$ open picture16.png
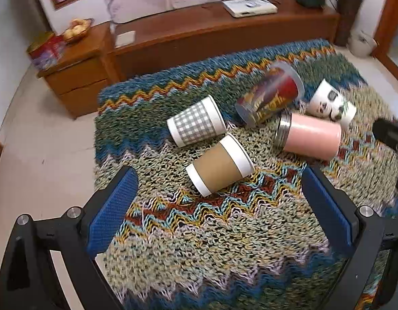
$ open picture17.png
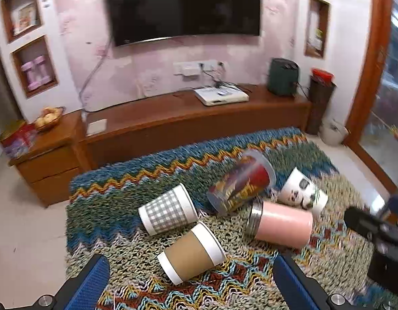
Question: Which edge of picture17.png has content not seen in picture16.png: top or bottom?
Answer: Top

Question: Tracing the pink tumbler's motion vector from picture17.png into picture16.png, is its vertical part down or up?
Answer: Up

